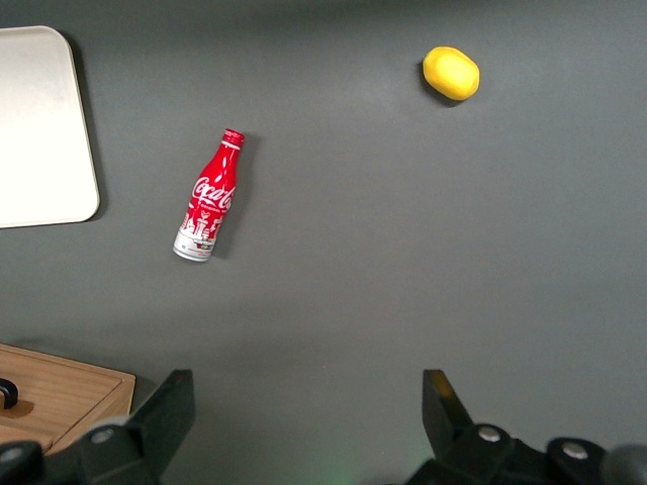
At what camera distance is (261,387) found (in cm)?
63.9

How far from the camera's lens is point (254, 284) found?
0.606 meters

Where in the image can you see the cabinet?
(62, 400)

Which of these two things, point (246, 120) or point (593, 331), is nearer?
point (246, 120)

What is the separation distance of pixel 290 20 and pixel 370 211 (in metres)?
0.291

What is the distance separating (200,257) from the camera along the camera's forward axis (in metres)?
0.573

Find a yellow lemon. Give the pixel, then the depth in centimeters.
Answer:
(450, 73), 51.8 centimeters

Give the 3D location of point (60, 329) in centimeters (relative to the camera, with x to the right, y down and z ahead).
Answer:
(-42.8, 13.9, 61.6)

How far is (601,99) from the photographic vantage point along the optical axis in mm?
564

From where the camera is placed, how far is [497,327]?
62.8cm

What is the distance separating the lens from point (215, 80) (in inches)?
21.62

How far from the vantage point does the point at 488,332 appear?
0.629 meters

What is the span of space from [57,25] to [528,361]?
86.8 cm

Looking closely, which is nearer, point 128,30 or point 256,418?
point 128,30

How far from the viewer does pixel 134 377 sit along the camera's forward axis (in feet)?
2.074

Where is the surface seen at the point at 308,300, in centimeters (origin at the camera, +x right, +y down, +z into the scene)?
(-3.0, 9.0, 61.3)

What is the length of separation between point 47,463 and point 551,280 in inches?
26.37

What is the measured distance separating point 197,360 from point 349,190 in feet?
1.198

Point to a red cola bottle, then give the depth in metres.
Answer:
(208, 210), 0.543 metres

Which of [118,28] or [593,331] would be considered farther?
[593,331]
